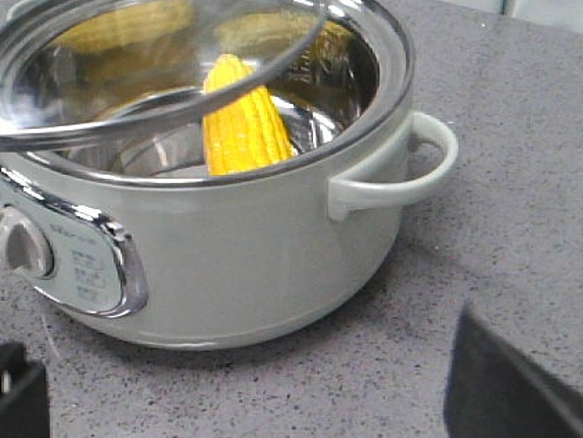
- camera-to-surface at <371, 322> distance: 40.6 cm.
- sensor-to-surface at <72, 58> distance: 41.1 cm.
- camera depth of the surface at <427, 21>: 68.5 cm.
